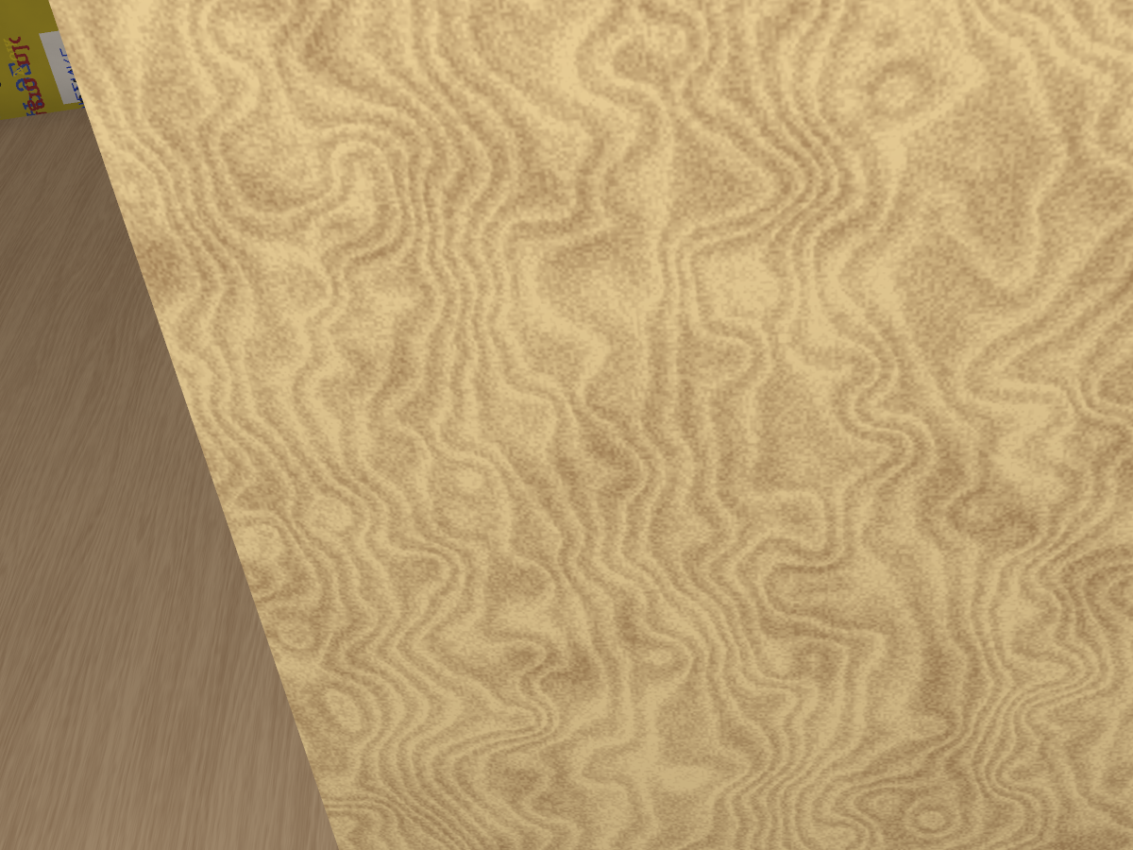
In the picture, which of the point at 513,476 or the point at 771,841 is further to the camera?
the point at 771,841

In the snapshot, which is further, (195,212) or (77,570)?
(77,570)

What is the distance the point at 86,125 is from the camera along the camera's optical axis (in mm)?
1256

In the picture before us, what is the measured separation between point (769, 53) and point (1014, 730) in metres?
0.10

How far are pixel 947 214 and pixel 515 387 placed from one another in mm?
51

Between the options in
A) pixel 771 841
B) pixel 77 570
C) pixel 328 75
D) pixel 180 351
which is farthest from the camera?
pixel 77 570

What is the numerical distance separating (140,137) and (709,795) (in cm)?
11.9

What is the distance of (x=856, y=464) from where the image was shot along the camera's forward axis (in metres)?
0.16

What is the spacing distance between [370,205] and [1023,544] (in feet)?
0.28

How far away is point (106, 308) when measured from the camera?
950 mm

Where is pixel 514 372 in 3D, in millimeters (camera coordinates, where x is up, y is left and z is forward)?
(6, 6, 155)

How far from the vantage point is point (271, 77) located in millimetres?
137

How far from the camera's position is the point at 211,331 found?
0.16m

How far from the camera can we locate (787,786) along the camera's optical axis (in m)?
0.19

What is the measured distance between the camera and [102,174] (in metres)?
1.15

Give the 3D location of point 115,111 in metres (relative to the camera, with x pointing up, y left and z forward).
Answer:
(0.033, 0.047, 0.141)

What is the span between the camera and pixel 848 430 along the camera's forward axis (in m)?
0.15

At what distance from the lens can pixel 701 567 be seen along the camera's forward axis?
0.17 meters

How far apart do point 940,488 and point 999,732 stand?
0.141ft

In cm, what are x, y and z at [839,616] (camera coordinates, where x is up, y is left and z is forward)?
(-2.4, -3.5, 17.2)

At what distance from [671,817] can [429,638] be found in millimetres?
48

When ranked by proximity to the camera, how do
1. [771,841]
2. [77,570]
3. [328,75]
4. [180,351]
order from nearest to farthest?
[328,75] → [180,351] → [771,841] → [77,570]
